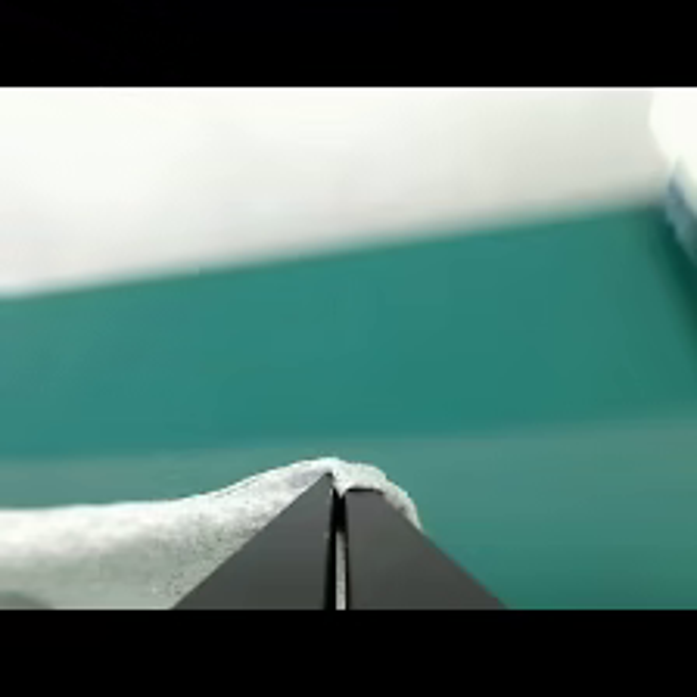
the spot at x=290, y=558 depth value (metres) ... 0.120
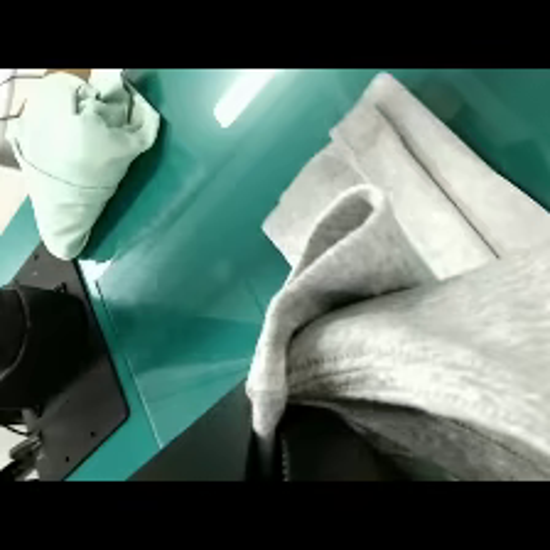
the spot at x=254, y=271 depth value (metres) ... 0.469
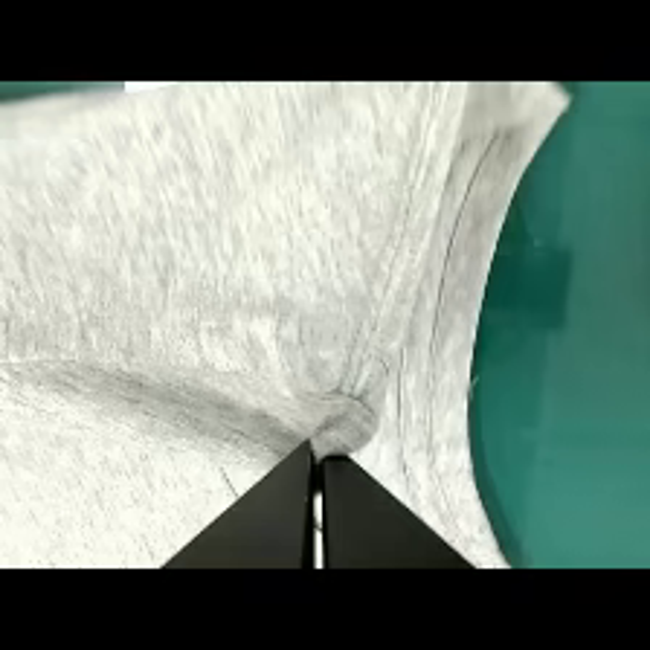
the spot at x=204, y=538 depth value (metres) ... 0.114
